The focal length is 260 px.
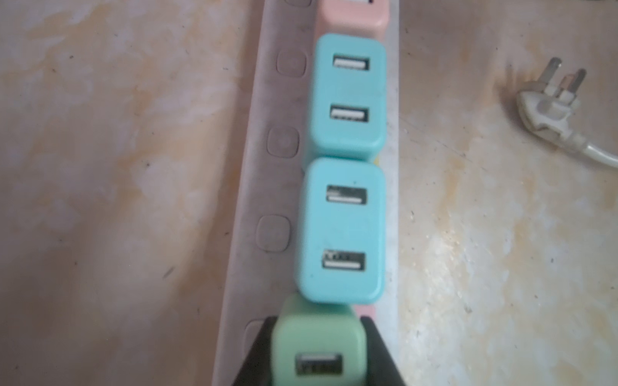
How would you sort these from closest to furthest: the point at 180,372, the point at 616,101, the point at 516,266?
the point at 180,372, the point at 516,266, the point at 616,101

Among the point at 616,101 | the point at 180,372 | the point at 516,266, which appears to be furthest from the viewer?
the point at 616,101

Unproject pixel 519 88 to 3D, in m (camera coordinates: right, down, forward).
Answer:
(0.139, -0.064, 0.162)

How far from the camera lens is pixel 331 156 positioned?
0.09m

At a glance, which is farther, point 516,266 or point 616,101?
point 616,101

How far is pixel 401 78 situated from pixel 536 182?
11.1 cm

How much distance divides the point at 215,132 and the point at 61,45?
10.8 centimetres

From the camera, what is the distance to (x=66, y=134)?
0.15 metres

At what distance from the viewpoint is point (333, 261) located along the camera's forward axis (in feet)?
0.24

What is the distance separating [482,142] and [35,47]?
286mm

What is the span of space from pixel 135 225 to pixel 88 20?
0.13 metres

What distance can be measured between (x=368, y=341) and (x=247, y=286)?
58 mm

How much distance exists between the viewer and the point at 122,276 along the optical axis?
0.14 m

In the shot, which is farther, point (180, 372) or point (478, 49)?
point (478, 49)

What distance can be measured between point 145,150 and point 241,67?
0.246 feet

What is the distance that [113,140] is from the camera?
152 mm

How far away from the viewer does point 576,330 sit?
5.85 inches

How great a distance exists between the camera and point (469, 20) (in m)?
0.19

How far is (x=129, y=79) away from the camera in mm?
160

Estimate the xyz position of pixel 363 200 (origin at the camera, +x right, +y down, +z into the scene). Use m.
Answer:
(0.017, 0.002, 0.078)

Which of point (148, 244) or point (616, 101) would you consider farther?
point (616, 101)

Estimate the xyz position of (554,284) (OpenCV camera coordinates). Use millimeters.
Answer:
(151, 52, 153)

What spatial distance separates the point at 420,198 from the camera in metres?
0.16
